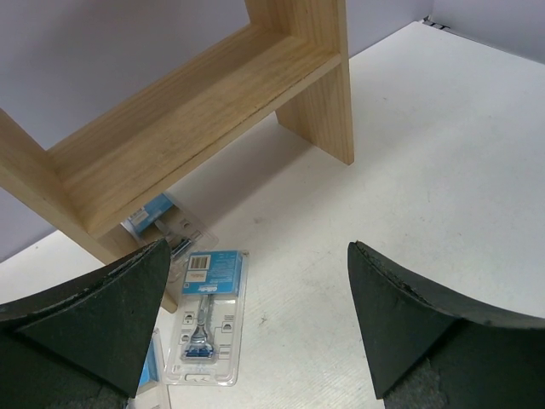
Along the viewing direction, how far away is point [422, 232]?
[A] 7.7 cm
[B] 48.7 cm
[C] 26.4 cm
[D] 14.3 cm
B
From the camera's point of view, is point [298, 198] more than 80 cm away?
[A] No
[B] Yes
A
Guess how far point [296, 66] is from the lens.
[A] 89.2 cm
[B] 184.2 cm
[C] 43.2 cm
C
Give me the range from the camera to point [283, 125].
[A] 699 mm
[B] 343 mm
A
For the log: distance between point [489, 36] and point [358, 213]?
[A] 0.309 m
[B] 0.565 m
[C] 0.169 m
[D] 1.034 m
B
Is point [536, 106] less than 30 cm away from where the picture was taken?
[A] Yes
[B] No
B
